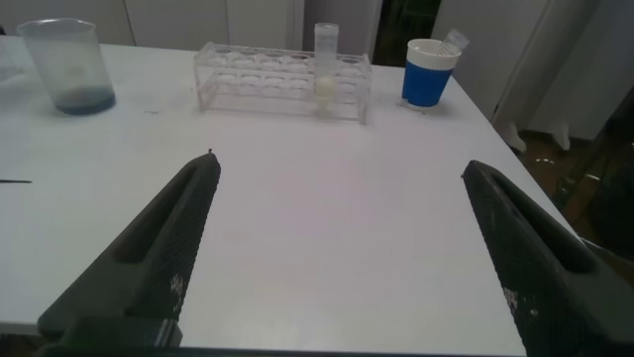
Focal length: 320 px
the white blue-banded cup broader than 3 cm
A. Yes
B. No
A.

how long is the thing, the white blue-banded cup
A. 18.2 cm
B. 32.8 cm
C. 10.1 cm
C.

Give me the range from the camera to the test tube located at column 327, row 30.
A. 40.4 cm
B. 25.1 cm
A.

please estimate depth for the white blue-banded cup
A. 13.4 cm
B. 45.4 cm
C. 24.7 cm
B.

